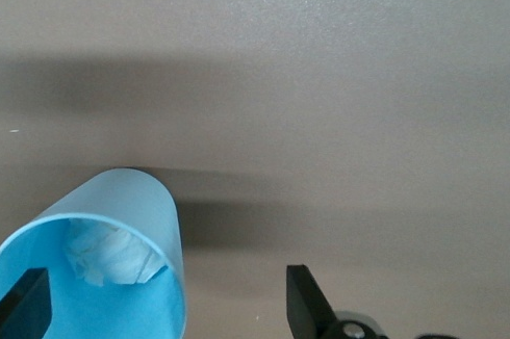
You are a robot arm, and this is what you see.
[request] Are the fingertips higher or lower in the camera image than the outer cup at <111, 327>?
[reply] In the camera image, the fingertips appear higher than the outer cup at <111, 327>.
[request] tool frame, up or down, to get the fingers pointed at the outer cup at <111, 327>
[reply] Move down.
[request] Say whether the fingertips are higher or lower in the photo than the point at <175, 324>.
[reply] The fingertips are higher in the photo.
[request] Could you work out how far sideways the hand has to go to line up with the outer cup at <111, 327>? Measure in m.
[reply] Best guess: 0.027 m left.
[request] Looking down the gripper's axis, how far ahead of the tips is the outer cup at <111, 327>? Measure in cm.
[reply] Looks like 1.3 cm.
